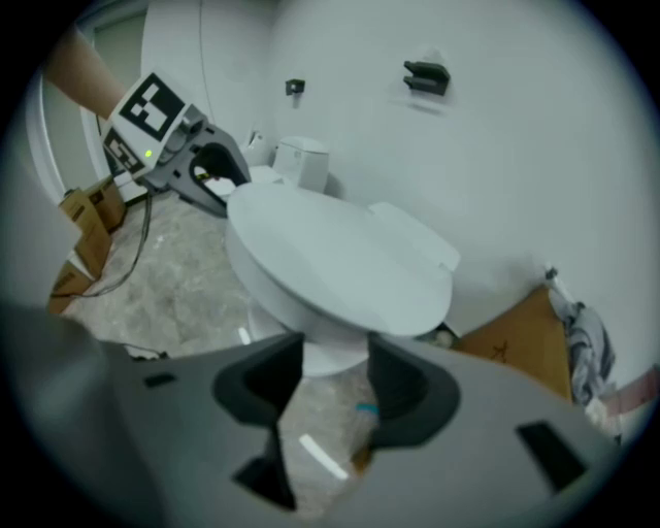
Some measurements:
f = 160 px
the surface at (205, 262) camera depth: 0.880 m
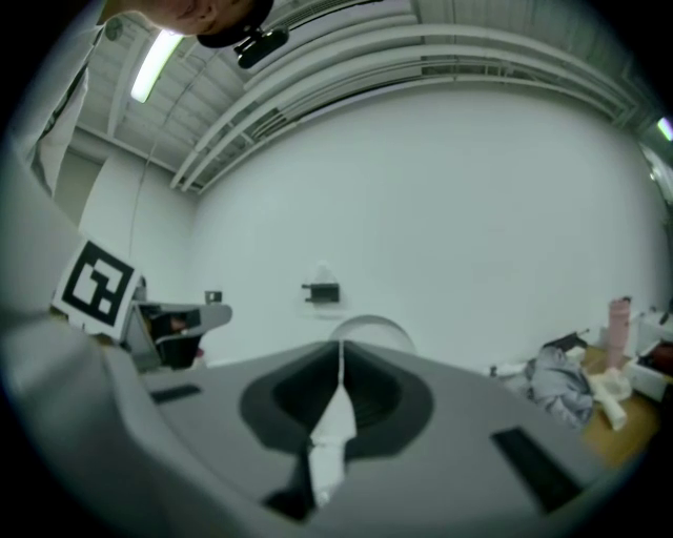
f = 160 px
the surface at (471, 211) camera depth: 0.605 m
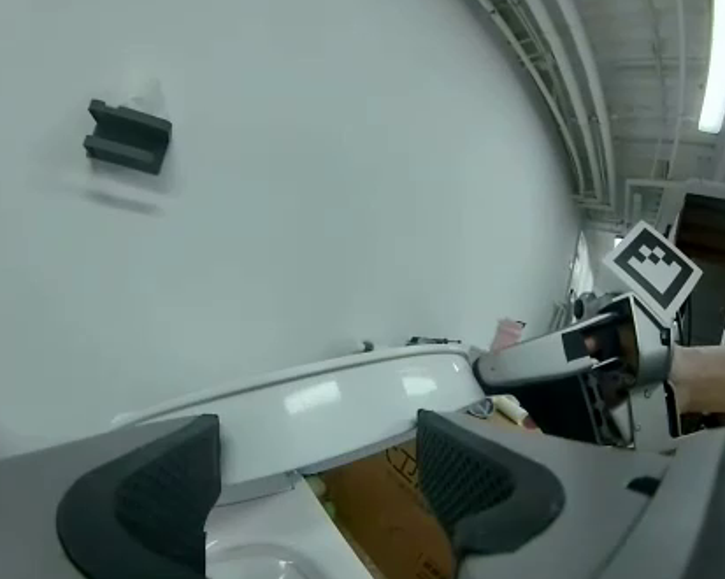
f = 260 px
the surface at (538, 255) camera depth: 2.090 m
